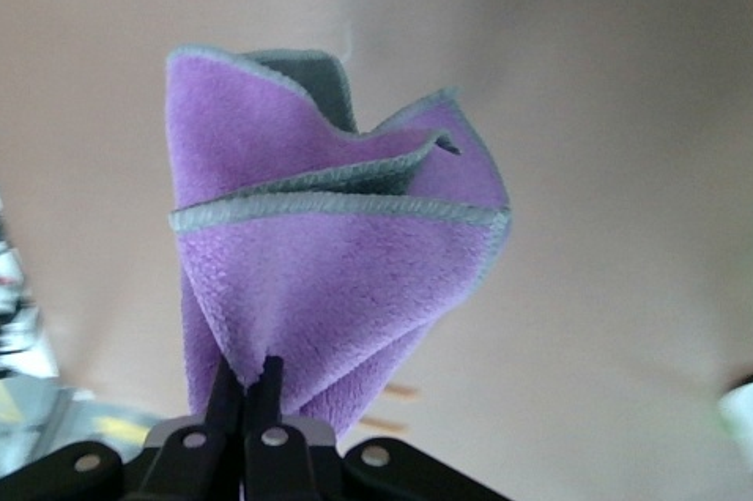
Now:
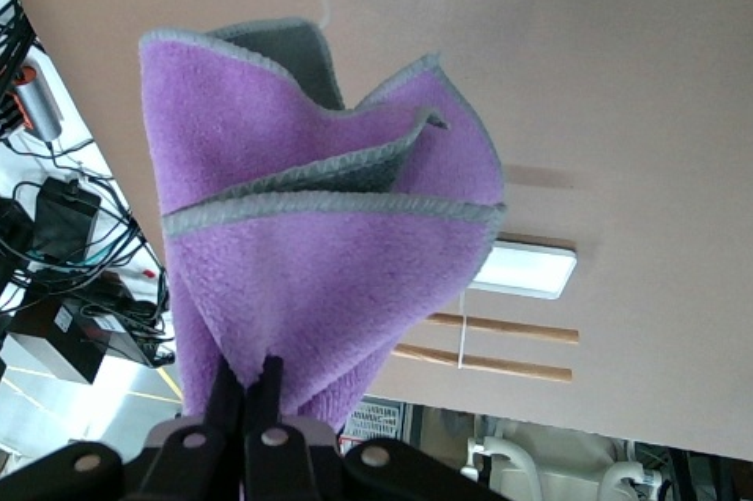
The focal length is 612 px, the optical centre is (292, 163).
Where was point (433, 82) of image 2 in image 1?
moved
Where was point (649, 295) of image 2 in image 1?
[483, 363]
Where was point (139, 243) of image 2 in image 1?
[3, 247]
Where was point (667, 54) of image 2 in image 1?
[525, 155]
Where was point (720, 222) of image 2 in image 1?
[549, 306]
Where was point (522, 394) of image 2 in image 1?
hidden
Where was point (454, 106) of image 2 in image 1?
moved
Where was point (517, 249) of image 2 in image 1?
hidden
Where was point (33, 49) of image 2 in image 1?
out of view
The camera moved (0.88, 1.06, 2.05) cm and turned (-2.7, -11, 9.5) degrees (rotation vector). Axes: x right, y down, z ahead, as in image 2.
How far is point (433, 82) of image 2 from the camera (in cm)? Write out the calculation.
In image 1: it moved, so can't triangulate
Depth by eye ~ 18.7 cm
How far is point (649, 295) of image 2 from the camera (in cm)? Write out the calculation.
In image 1: (483, 363)
Lens distortion: small
Without the rotation = (483, 363) rotated by (2.7, 11, -9.5) degrees = (649, 301)
Shift in y = 301 - 295 = 6 px, too small to triangulate
Depth by eye ~ 73.8 cm
